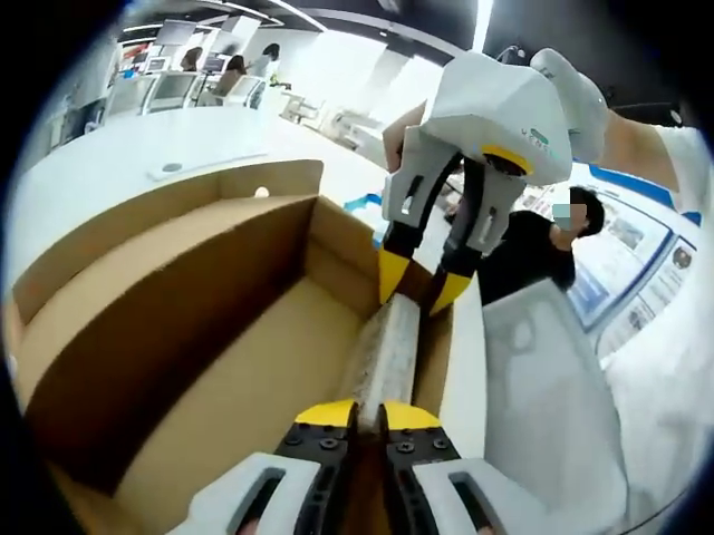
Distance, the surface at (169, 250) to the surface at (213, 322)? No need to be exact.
That's roughly 7 centimeters.
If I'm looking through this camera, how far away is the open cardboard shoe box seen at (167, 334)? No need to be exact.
Depth: 10 centimeters.
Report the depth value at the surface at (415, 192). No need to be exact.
I'd say 14 centimeters.
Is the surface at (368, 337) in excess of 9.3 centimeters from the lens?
Yes
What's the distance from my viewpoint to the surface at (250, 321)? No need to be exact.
It's 18 centimeters away.
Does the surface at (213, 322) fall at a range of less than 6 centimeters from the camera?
No
